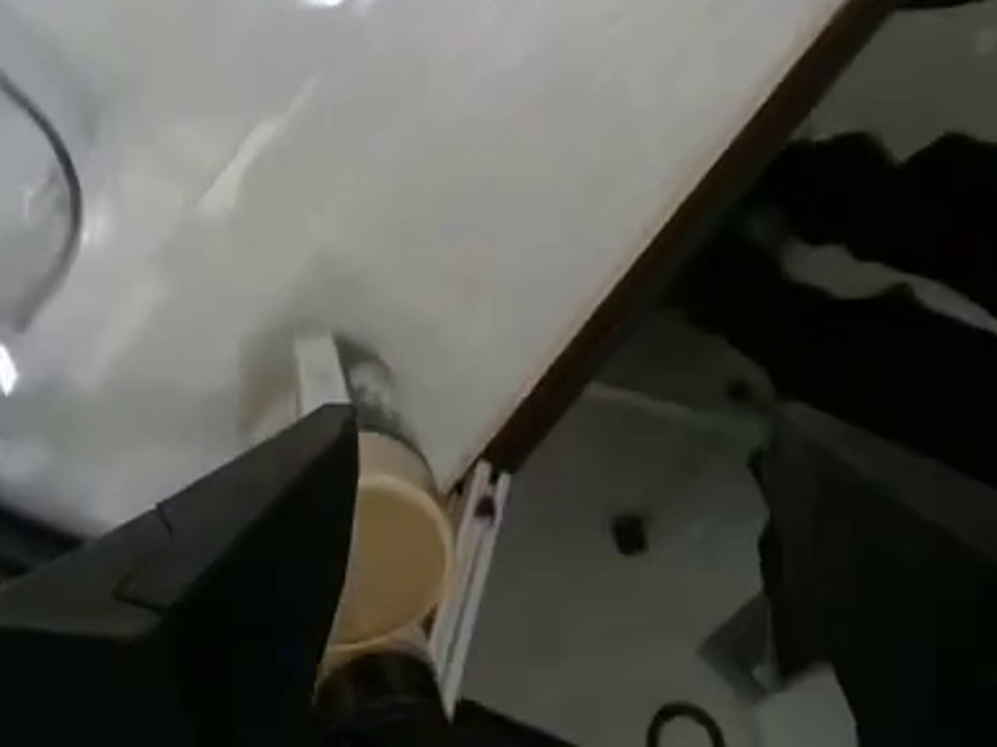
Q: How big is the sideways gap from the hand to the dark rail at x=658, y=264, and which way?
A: 6.3 cm right.
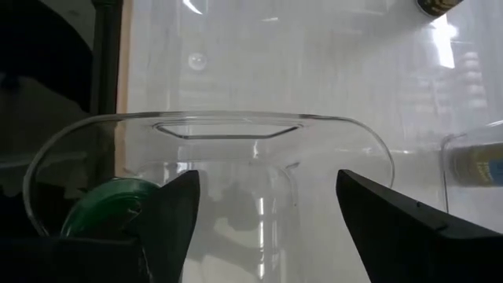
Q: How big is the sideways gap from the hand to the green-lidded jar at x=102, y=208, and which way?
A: 6.5 cm left.
